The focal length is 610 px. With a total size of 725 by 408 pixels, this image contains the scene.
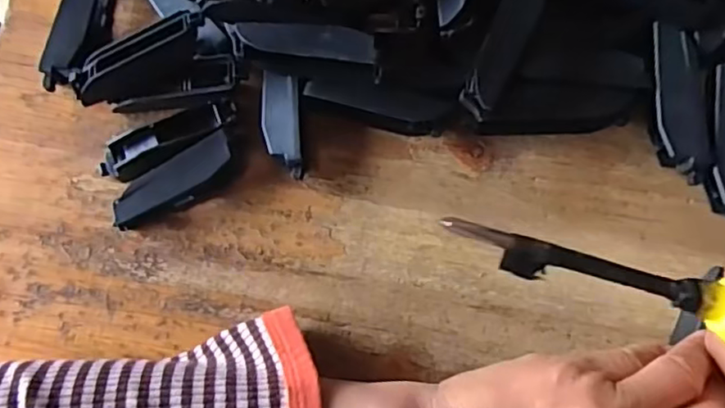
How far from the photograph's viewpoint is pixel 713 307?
0.21m

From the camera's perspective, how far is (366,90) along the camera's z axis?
0.954 ft

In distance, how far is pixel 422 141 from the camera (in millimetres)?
303

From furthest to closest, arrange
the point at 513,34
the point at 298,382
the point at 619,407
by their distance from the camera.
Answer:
1. the point at 513,34
2. the point at 298,382
3. the point at 619,407

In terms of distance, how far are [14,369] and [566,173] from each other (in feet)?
0.85

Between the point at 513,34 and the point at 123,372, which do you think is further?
the point at 513,34

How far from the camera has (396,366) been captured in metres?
0.28

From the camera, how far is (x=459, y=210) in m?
0.30

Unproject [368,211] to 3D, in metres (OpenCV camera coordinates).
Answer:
(0.002, 0.004, 0.296)

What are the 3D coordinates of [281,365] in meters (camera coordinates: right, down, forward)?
(-0.033, 0.066, 0.242)

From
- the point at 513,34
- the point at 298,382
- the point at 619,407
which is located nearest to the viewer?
the point at 619,407

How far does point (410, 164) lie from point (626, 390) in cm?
13.8

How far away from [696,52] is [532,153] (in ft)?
0.27

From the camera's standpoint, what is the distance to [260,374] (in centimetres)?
24.3

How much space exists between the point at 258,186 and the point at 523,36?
0.457ft

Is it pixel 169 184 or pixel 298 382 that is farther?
pixel 169 184

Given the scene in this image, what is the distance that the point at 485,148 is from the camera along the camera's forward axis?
0.30 meters

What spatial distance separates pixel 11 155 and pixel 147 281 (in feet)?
0.33

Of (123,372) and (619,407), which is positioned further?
(123,372)

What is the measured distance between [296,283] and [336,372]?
46 mm

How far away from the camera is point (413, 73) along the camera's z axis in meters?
0.29

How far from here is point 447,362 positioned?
0.911ft

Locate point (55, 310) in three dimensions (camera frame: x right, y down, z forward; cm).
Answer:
(-15.2, 5.3, 28.8)
